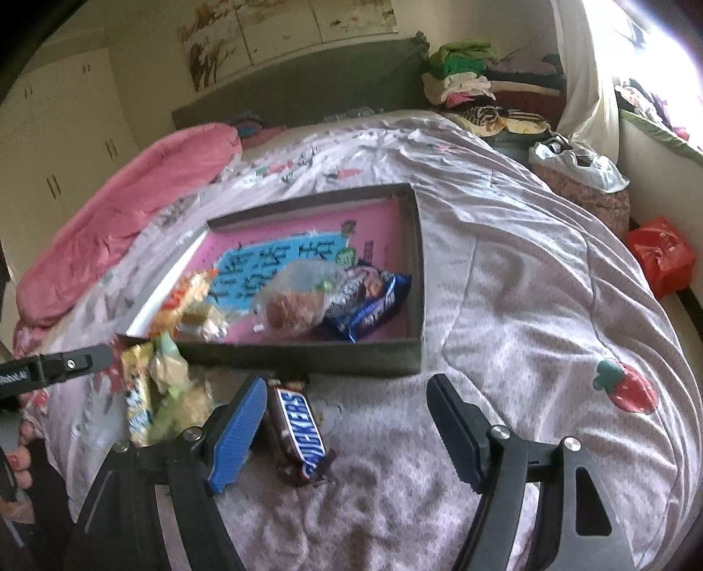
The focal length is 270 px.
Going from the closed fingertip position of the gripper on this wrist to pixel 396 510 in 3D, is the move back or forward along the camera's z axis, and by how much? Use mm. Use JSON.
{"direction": "back", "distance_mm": 29}

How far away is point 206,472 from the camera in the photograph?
2.27 inches

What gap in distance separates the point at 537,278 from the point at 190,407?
26.9cm

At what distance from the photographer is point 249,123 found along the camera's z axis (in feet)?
5.110

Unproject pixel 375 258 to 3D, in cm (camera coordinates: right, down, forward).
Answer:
(2.5, -4.5, 24.1)

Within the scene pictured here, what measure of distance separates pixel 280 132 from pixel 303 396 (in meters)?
2.068

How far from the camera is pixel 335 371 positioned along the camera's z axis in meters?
0.168

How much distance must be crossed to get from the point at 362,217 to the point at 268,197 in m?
0.245

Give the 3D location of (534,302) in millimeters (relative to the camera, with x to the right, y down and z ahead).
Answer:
(147, -4, 177)

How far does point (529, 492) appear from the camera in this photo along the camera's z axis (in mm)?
92

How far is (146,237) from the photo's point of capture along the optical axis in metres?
0.508

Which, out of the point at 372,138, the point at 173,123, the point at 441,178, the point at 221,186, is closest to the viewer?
the point at 441,178

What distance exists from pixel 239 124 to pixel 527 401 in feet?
7.367

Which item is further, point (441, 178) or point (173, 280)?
point (441, 178)

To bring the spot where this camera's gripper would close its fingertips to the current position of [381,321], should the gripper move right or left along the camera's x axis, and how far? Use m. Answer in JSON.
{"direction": "right", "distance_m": 0.020}

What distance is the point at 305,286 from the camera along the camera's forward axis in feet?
0.502

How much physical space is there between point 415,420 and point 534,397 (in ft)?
0.232

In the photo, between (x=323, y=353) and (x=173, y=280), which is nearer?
(x=323, y=353)

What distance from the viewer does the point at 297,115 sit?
1647 mm

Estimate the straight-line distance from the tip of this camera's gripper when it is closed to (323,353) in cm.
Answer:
3.1

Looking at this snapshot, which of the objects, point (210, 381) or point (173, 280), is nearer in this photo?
point (210, 381)

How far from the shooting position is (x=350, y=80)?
1430 millimetres

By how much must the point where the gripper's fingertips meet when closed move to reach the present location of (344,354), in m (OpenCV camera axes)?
(-0.004, -0.010, 0.024)

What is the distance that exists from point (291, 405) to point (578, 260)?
10.21 inches

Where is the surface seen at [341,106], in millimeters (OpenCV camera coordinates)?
(-55, -1470, 1577)

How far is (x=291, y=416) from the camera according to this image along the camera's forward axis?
0.455 feet

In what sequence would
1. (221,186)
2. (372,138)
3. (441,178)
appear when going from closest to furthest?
(441,178)
(221,186)
(372,138)
